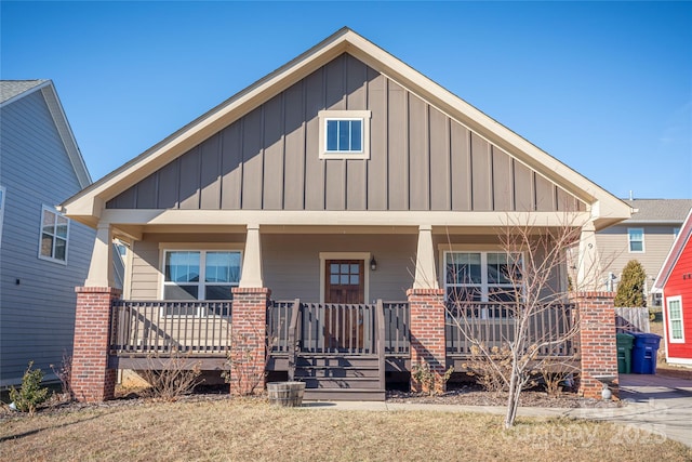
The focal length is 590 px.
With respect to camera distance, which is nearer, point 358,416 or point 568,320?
point 358,416

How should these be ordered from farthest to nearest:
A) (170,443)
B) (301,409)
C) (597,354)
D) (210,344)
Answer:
(210,344) → (597,354) → (301,409) → (170,443)

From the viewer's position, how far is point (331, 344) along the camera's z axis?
13.2 metres

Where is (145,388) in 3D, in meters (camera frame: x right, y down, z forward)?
(-4.35, 3.43, 12.74)

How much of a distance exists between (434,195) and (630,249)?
23016mm

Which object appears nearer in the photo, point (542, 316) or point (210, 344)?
point (542, 316)

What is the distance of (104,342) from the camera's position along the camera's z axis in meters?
11.2

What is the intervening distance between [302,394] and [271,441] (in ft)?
7.20

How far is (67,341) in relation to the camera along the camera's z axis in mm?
17906

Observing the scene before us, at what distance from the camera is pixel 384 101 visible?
1238 cm

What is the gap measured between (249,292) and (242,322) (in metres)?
0.59

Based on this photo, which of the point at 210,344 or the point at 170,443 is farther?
the point at 210,344

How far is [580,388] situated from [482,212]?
3.80 meters

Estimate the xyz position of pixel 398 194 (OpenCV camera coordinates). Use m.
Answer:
(1.06, -0.74, 11.90)

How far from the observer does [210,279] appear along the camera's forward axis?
1381 cm

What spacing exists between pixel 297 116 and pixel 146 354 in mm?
5621

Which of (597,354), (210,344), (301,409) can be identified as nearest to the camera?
(301,409)

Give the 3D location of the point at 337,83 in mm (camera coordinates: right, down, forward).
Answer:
(-173, -3130, 12500)

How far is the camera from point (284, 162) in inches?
472

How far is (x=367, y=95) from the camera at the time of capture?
40.8ft

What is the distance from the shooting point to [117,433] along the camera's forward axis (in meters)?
8.14

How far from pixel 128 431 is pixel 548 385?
24.2ft

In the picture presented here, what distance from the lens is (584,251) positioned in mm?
11547
